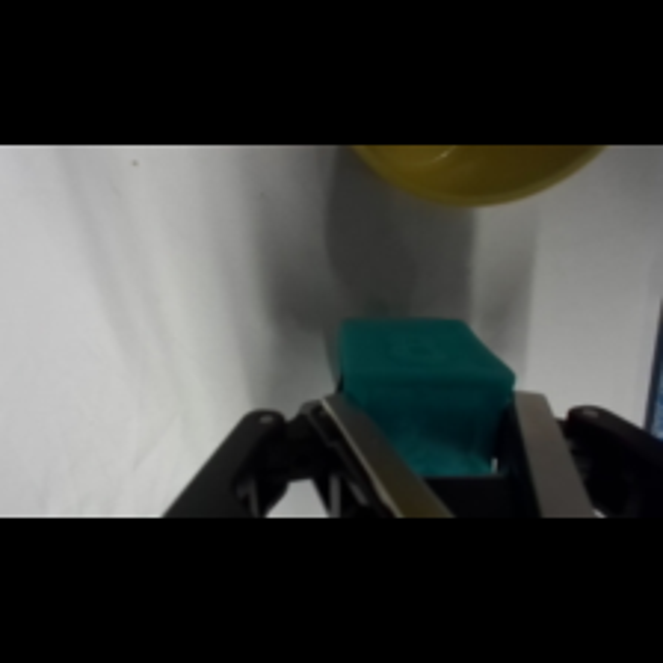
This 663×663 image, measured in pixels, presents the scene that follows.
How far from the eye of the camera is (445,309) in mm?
178

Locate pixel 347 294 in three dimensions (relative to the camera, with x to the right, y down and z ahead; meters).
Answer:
(0.007, -0.020, 0.176)

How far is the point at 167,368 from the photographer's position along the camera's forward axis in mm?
191

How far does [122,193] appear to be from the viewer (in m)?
0.162

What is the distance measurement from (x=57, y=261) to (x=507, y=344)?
226mm

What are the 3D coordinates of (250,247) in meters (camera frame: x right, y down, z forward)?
(-0.039, -0.042, 0.169)

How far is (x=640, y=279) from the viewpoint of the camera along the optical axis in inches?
6.77

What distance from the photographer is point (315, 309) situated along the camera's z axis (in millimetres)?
179

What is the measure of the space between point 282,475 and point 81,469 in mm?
177

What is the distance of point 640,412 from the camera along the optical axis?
196 millimetres

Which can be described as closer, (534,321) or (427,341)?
(427,341)

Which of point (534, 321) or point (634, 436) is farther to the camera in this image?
point (534, 321)

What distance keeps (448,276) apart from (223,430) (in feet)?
0.484

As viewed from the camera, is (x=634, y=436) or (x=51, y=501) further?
(x=51, y=501)

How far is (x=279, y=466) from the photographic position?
0.347 feet

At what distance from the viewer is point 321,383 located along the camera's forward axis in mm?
193

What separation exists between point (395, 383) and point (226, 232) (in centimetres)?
11.0

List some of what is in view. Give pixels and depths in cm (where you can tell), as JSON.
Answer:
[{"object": "blue cube", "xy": [421, 386], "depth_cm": 10.9}, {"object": "yellow cup", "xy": [475, 170]}]
